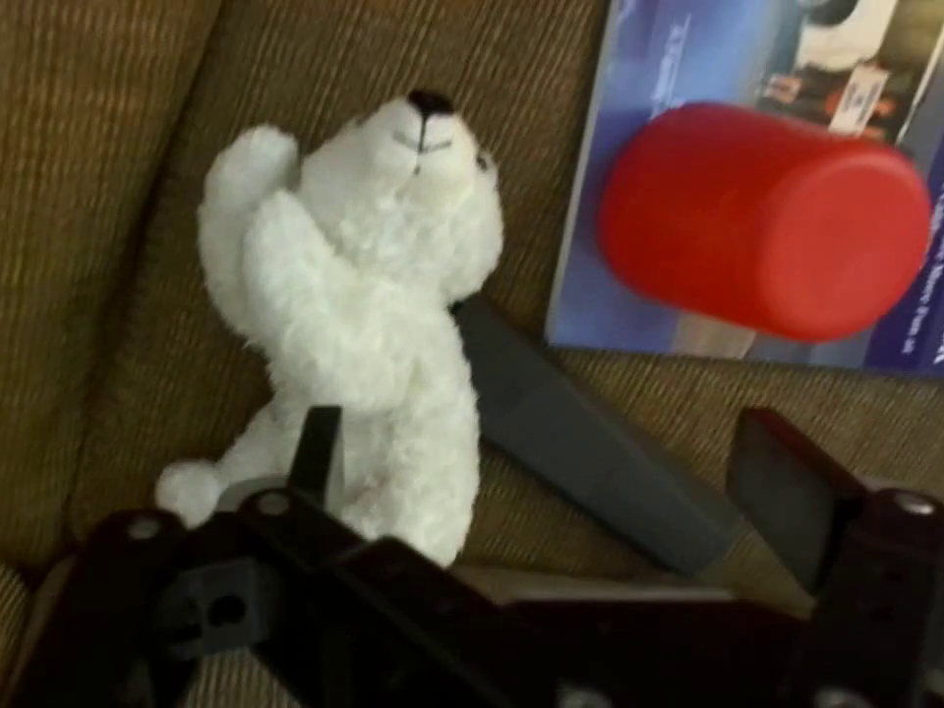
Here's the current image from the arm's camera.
Query: the red cup located at column 756, row 220 how wide
Tell me briefly.
Result: roughly 64 mm
Query: How long do you think the red cup located at column 756, row 220 is? Tell me briefly.
Result: Looks like 102 mm.
Query: How much distance separates the camera from the dark grey bar located at column 599, row 442? Tell me briefly.
Result: Looks like 295 mm.
